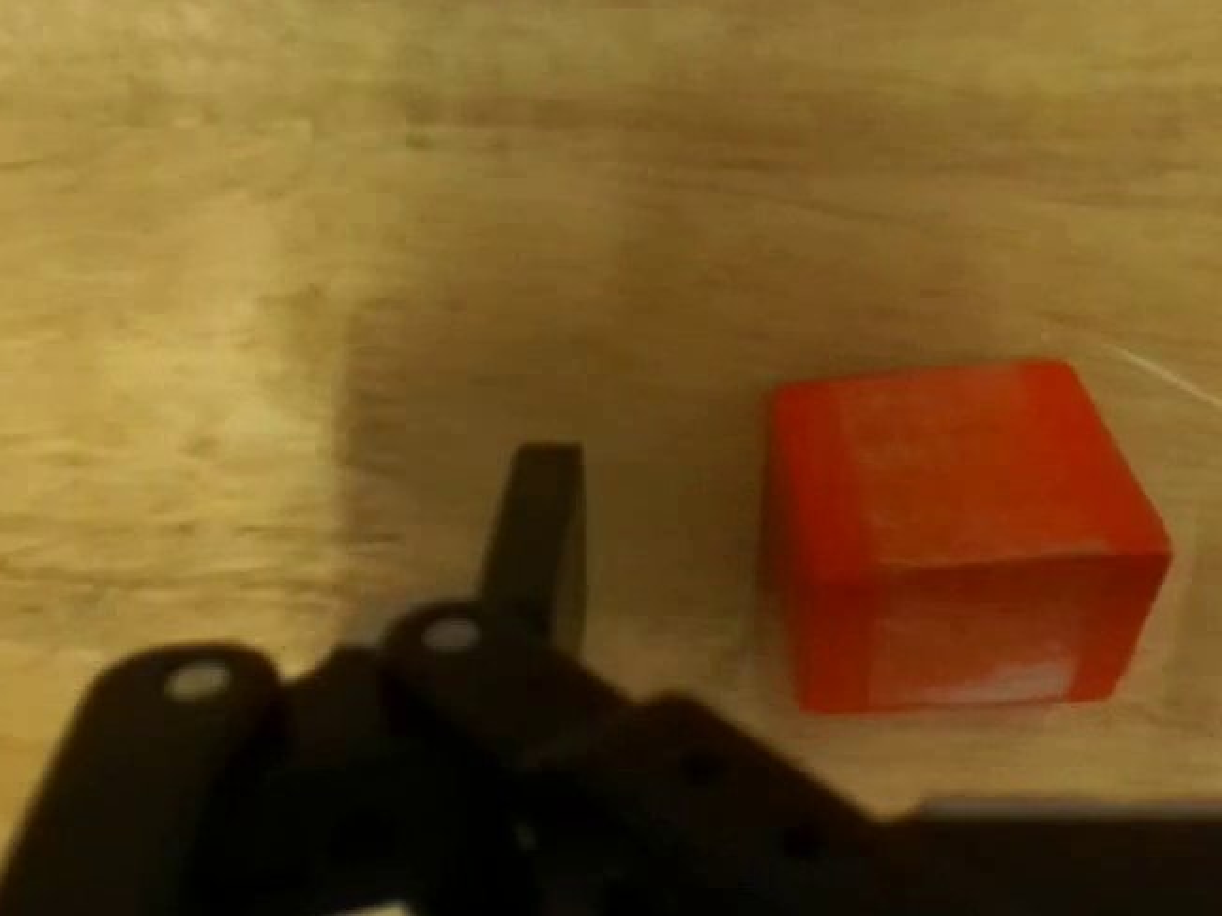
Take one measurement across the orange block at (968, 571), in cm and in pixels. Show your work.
Actual size ≈ 4.2 cm
Edges: (953, 366), (978, 707)
Size in pixels = √((978 - 953)² + (707 - 366)²) = 342 px
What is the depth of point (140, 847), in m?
0.09
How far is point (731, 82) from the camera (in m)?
0.17
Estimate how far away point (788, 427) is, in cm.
16.9
